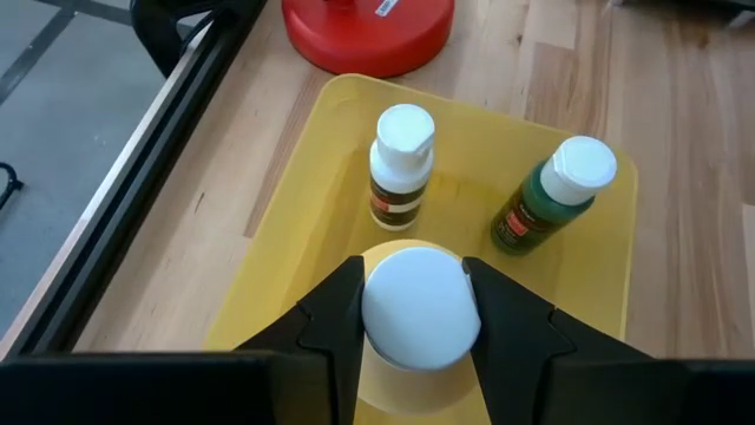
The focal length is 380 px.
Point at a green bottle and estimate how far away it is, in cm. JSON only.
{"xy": [555, 195], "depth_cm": 18.3}
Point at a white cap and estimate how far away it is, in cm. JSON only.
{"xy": [578, 171], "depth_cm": 16.9}
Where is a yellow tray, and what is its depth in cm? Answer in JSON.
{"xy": [319, 229], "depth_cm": 26.3}
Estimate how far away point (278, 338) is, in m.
0.062
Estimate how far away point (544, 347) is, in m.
0.061
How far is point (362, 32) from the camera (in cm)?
29.7
